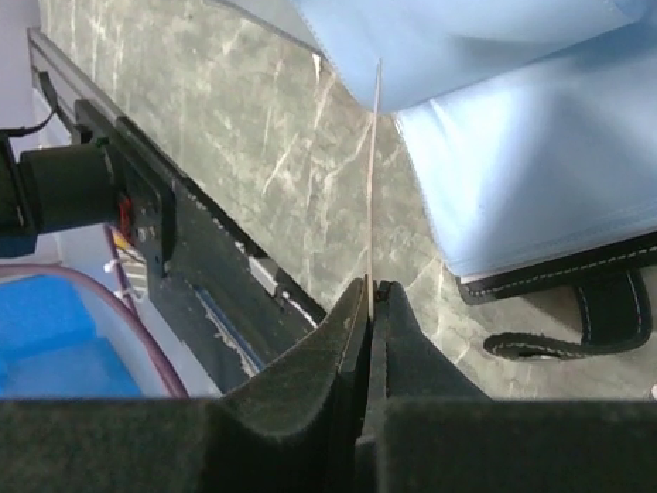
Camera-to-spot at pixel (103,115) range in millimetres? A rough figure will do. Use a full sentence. The z-distance from the camera to the spot at pixel (103,115) is 517 mm.
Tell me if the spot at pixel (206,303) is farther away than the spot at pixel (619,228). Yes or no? Yes
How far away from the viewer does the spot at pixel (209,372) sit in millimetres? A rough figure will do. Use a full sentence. Measured from the camera, the spot at pixel (209,372) is 427 mm away.
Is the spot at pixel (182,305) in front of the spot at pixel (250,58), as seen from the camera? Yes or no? No
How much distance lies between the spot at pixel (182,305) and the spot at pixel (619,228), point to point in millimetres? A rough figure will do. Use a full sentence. The direct distance between the spot at pixel (182,305) and the spot at pixel (619,228) works out to 348 mm.
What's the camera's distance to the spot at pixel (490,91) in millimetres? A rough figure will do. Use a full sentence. From the lens, the spot at pixel (490,91) is about 155 mm away.
